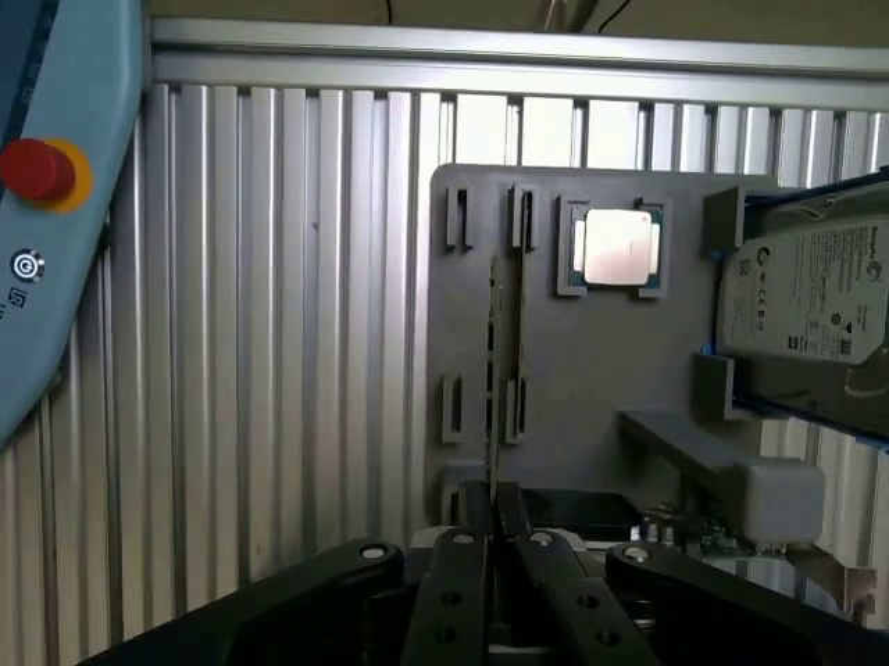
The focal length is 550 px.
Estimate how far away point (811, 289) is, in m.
0.247
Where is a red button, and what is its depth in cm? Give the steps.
Position in the image: (35, 169)
Edges: (37, 139), (37, 201)
Size in the image = 201 - 139 = 62 px
Physical size: about 2.9 cm
Distance = focal length * physical size / size in the image = 550 * 2.9 / 62 = 25.7 cm
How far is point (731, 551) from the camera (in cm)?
26.2
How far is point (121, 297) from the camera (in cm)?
32.5
